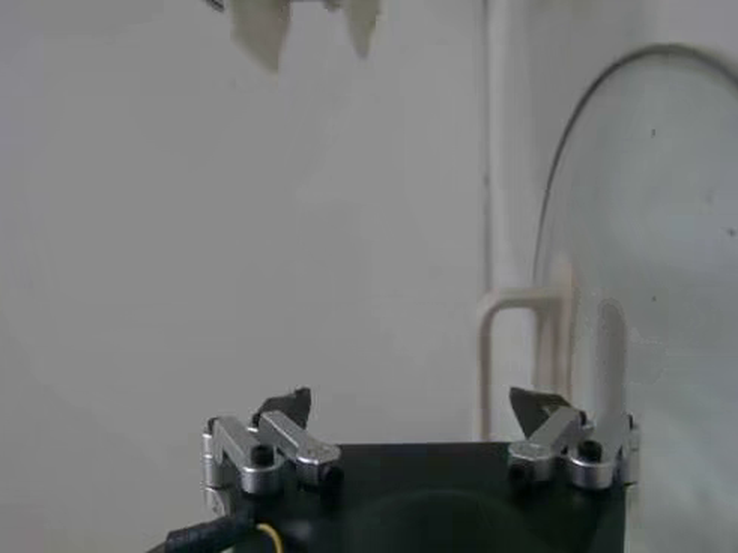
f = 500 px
Comparing how far the point at (119, 523) and the lid @ (696, 284) are from the camera, the nearer is the lid @ (696, 284).
The image puts the point at (618, 245) at a depth of 0.242 metres.
The point at (442, 23) appears at a camera distance of 0.598 metres.
The distance of the lid @ (696, 284) from the point at (119, 523) is about 0.761 metres.
A straight line from the point at (481, 111) to the point at (618, 245) would be 0.404 metres long.
